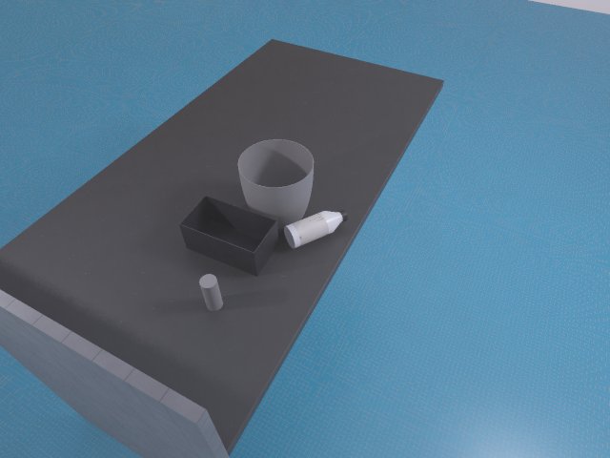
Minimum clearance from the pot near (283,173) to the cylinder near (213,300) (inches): 8 inches
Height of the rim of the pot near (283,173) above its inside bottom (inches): 6 inches
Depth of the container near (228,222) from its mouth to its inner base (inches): 3 inches
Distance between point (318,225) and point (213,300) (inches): 12 inches
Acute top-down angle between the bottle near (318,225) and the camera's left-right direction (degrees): 29 degrees
